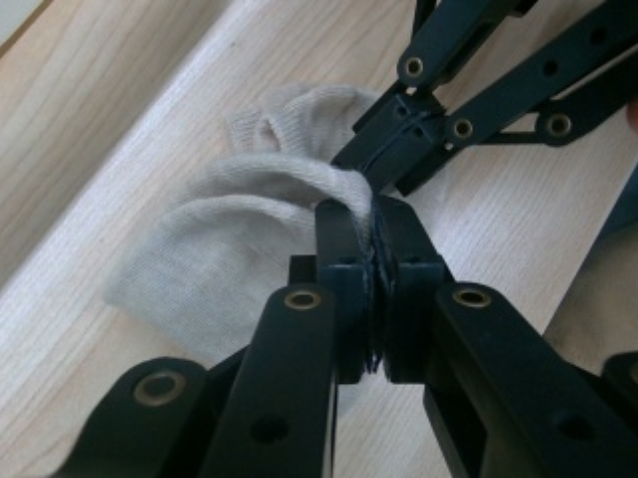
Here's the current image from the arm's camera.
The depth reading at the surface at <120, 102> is fourteen centimetres.
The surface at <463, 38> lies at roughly ten centimetres from the camera.
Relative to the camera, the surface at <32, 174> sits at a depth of fourteen centimetres.
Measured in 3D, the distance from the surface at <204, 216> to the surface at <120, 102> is six centimetres.
